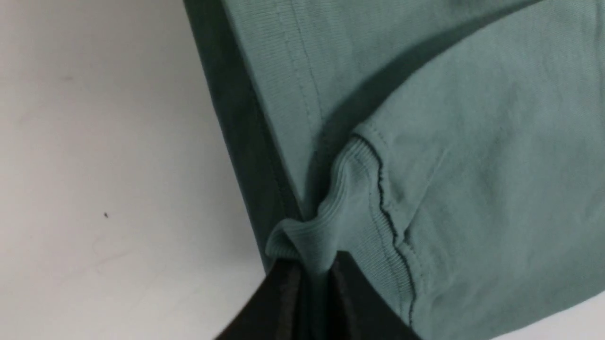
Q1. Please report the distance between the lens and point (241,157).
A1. 152 millimetres

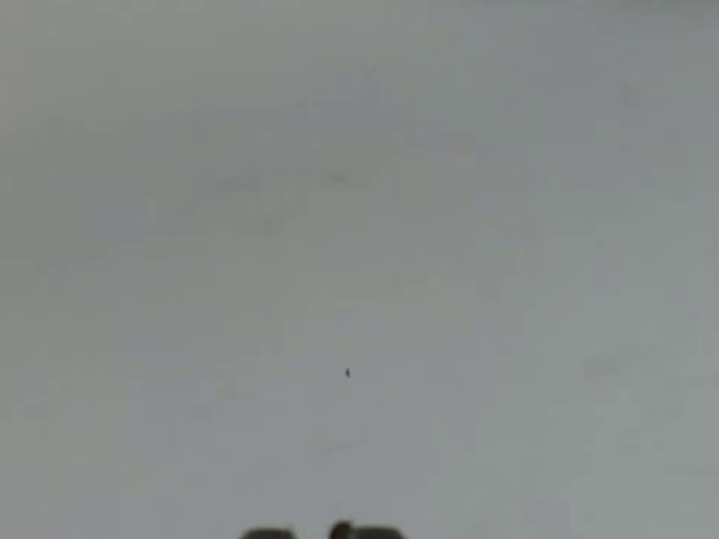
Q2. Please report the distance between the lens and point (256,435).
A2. 320 millimetres

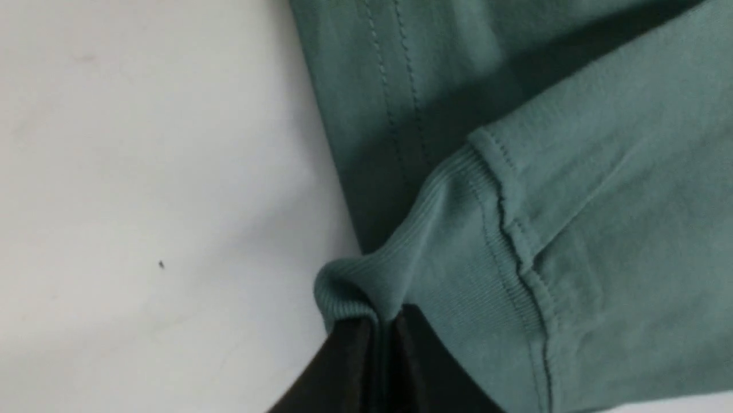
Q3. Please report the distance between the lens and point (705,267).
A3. 136 millimetres

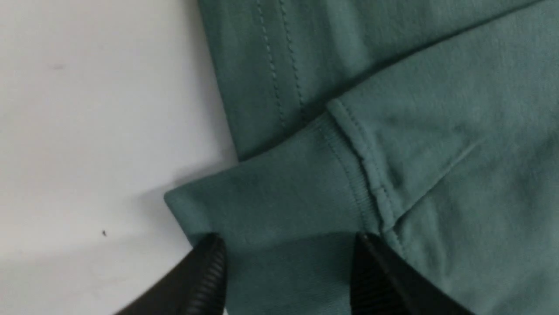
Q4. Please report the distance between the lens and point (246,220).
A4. 113 millimetres

